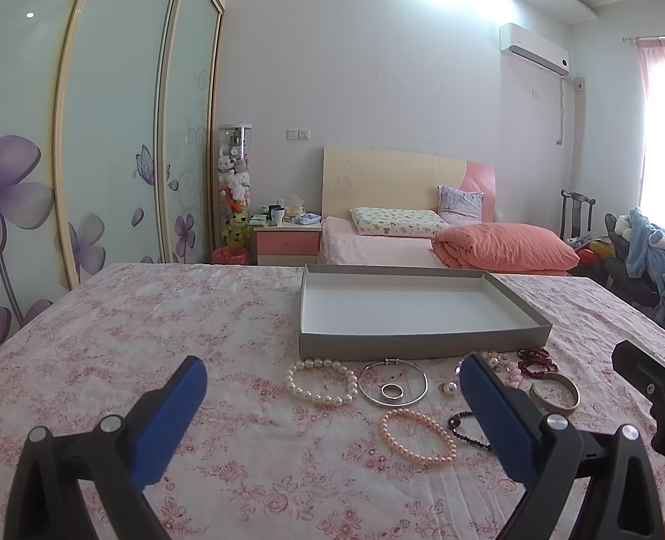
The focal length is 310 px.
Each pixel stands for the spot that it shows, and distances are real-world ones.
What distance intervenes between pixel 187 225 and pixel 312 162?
105.3cm

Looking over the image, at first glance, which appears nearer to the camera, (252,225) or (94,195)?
(94,195)

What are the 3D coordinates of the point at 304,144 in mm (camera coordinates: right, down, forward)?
(-215, -963, 2209)

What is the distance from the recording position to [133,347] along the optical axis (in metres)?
0.299

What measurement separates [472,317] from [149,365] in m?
0.423

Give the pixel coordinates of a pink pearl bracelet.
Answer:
[418, 436]

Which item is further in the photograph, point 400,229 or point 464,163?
point 464,163

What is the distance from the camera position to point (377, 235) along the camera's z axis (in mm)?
1947

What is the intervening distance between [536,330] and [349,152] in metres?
2.118

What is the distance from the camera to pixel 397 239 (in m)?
1.903

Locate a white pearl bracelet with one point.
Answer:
(321, 381)

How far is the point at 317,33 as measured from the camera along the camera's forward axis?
188.4 cm

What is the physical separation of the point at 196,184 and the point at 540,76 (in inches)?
129.17

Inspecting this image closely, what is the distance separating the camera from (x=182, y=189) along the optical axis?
1692mm

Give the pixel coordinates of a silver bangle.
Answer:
(392, 381)

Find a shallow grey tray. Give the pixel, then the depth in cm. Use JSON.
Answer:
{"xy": [426, 345], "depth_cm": 31.1}

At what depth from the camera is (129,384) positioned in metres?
0.241

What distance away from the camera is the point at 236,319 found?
38.1 cm

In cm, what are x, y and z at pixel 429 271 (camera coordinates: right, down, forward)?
(16.6, 0.2, 50.8)

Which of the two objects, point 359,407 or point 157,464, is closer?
point 157,464

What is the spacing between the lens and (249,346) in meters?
0.332
